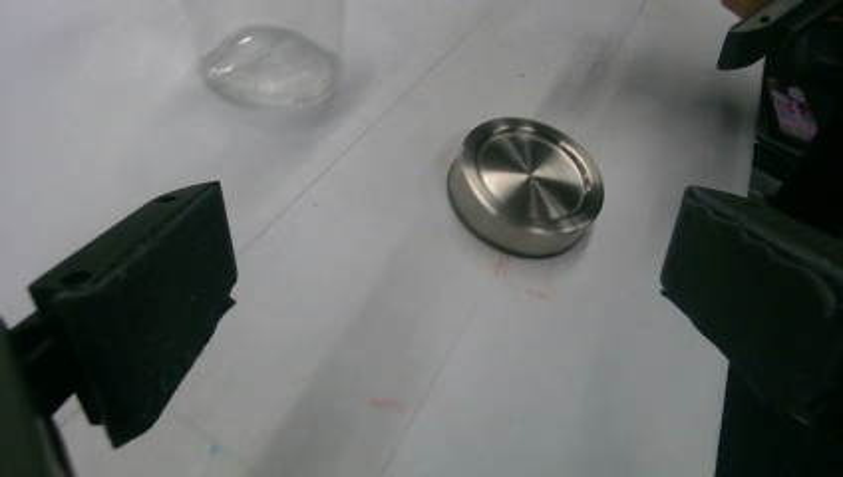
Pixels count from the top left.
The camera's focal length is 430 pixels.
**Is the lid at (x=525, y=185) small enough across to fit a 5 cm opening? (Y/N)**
N

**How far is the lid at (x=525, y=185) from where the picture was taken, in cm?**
approx. 20.1 cm

